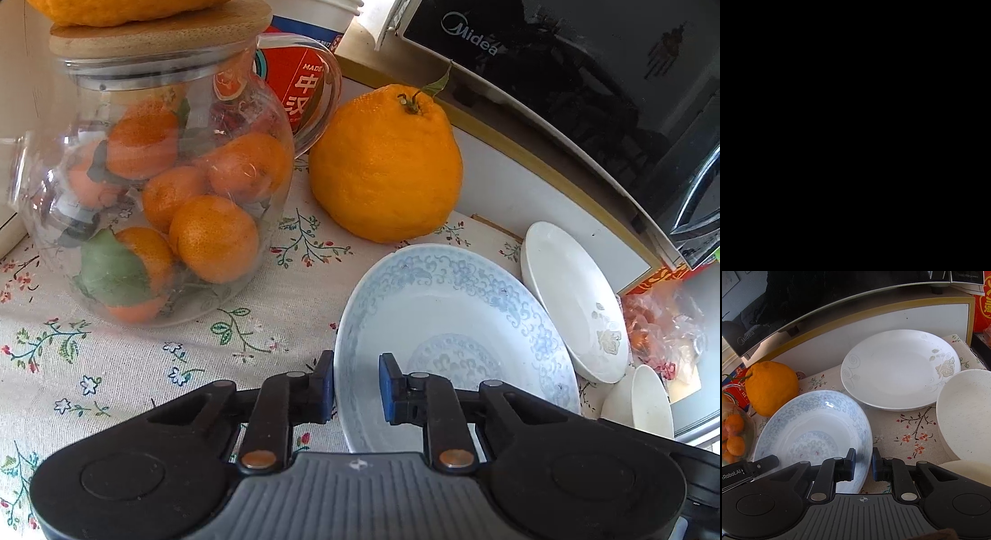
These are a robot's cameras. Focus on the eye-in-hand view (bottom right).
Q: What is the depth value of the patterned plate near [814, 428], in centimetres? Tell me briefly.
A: From the lens, the patterned plate near [814, 428] is about 20.4 centimetres away.
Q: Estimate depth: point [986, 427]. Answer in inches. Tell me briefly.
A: Relative to the camera, point [986, 427] sits at a depth of 5.2 inches.
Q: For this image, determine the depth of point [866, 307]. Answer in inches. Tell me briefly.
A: Along the camera's viewing axis, point [866, 307] is 9.1 inches out.
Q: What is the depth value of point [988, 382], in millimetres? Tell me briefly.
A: From the lens, point [988, 382] is about 126 millimetres away.
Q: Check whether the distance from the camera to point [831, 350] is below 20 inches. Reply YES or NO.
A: YES
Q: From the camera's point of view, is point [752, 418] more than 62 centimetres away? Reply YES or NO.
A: NO
